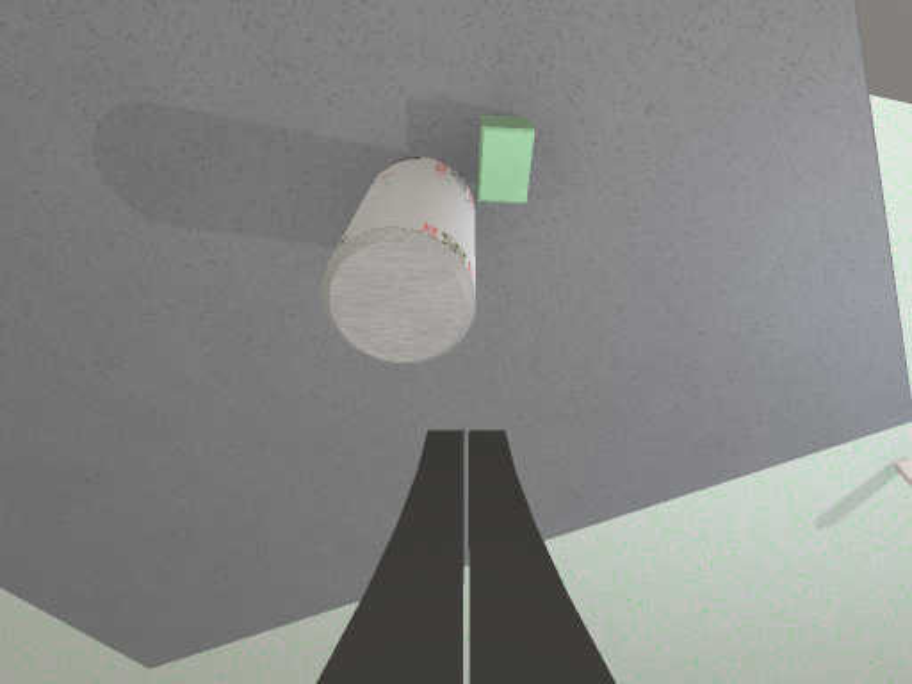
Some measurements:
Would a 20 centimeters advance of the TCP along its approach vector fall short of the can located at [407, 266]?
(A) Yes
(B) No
B
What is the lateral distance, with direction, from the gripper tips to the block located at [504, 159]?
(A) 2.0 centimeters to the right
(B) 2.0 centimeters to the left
A
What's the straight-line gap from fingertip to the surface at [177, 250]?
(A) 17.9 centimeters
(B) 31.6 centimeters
B
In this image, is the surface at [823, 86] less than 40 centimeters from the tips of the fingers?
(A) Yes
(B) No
A
